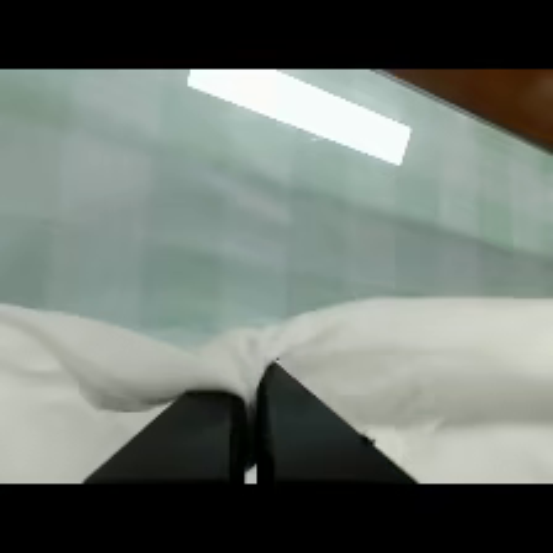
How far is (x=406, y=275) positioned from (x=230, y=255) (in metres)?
0.119

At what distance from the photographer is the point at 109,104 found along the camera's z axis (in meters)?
0.260

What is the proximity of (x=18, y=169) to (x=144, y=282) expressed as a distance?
6.8 centimetres

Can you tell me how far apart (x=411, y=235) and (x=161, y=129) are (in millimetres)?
164

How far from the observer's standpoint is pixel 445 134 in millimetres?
384

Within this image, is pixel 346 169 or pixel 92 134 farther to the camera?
pixel 346 169

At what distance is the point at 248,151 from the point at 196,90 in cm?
3.9

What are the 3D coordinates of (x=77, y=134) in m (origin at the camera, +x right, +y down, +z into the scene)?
(-0.076, -0.064, 0.250)

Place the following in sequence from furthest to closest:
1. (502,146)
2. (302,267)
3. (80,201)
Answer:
(502,146), (302,267), (80,201)

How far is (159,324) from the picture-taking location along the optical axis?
0.854 ft

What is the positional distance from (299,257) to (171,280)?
0.074 metres

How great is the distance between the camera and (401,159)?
358 mm

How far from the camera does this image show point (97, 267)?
248 millimetres

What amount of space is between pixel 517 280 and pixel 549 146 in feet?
0.415

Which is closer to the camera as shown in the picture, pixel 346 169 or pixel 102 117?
pixel 102 117

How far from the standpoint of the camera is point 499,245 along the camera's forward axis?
0.401 m

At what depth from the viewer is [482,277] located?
0.386 m

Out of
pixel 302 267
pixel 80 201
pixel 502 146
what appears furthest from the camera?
pixel 502 146

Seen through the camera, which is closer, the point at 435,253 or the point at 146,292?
the point at 146,292

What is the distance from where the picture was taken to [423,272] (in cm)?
35.6

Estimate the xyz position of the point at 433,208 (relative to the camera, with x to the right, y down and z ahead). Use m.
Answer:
(0.109, -0.048, 0.368)

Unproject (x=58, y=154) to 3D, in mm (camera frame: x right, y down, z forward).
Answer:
(-82, -54, 244)

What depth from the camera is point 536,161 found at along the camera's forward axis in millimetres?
438
